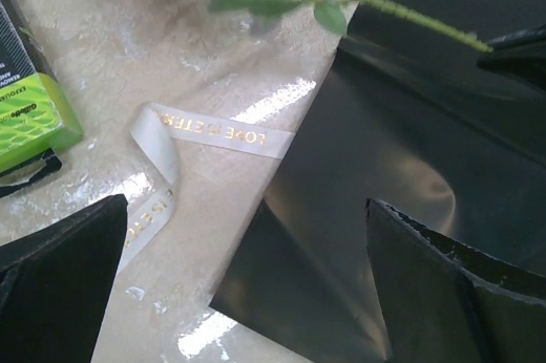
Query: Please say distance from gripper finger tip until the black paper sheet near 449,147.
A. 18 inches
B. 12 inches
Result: B
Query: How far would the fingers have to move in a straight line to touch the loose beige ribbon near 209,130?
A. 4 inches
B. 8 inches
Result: B
